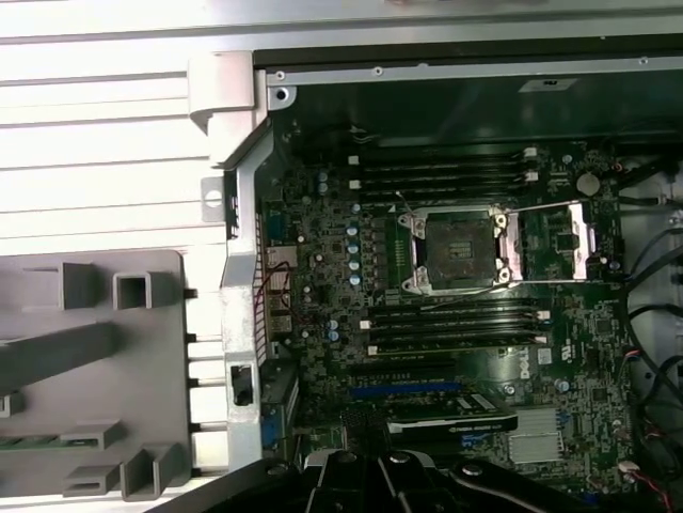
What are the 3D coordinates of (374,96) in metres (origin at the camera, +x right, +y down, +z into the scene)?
(0.020, -0.093, 0.239)

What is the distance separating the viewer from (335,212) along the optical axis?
1.181 feet

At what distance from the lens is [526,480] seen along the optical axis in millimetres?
99

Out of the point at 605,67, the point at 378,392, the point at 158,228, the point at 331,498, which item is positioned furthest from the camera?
the point at 158,228

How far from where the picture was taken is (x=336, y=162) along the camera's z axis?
1.177 ft

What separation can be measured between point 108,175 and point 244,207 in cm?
22.7

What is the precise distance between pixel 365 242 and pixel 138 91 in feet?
0.818

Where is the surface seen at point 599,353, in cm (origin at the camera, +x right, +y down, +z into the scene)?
(22.2, 7.9, 35.9)

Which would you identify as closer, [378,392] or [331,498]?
[331,498]

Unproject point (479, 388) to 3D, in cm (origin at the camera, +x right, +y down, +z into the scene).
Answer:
(11.9, 10.8, 35.9)

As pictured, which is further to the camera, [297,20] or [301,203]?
[297,20]

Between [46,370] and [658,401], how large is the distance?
1.576 ft

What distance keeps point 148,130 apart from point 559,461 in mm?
463

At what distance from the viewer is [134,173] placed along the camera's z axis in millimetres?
381

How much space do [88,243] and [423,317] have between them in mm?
305

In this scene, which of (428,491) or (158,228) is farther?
(158,228)

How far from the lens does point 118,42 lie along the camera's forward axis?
0.385 metres

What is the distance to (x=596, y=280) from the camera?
363 mm

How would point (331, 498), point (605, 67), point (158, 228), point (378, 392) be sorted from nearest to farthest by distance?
point (331, 498) → point (605, 67) → point (378, 392) → point (158, 228)

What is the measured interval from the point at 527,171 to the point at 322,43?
216 mm

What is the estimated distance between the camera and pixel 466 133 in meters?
0.338

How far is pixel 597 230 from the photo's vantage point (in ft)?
1.196

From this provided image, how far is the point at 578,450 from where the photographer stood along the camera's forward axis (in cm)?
35.9
